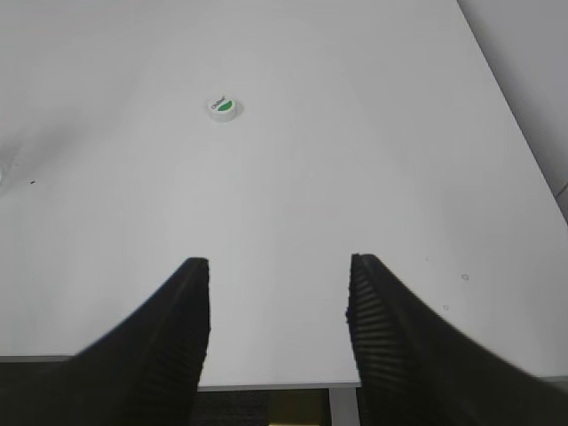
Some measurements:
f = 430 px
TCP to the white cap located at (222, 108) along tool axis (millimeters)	366
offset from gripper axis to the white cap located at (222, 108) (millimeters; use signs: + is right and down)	-57, 34
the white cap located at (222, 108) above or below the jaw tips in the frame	above
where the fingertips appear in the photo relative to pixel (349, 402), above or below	above
